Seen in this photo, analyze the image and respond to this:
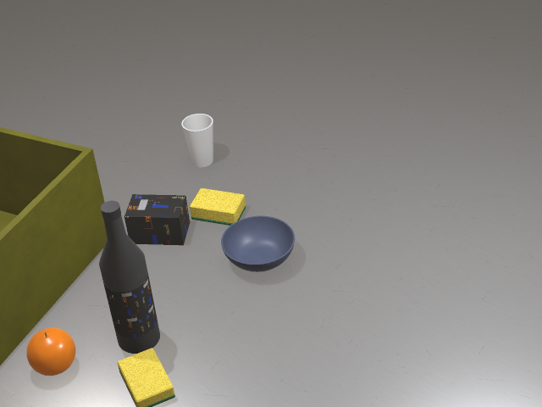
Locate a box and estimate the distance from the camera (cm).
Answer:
(157, 219), 179.1 cm

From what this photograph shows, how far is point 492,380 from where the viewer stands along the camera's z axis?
59.61 inches

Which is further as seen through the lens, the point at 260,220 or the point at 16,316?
the point at 260,220

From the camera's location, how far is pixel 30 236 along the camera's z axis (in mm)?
1605

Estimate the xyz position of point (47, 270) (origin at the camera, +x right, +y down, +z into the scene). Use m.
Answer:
(-0.408, 0.123, 1.677)

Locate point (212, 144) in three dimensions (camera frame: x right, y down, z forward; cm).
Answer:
(-12.8, -12.9, 201.7)

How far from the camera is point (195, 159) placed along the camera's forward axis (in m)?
2.019

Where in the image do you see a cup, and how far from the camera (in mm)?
(199,138), 1973 mm

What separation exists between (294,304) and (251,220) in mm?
214

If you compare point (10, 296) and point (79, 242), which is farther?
point (79, 242)

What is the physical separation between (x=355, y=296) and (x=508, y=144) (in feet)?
1.918

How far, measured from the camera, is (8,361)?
5.295 feet

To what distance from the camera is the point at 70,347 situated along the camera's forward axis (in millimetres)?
1559

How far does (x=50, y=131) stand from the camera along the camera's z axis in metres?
2.181

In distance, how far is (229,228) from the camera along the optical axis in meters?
1.786

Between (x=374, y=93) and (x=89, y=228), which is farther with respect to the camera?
(x=374, y=93)

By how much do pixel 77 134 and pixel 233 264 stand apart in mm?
614

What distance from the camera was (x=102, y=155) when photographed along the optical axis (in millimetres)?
2090

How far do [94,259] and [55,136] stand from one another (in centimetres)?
47.1
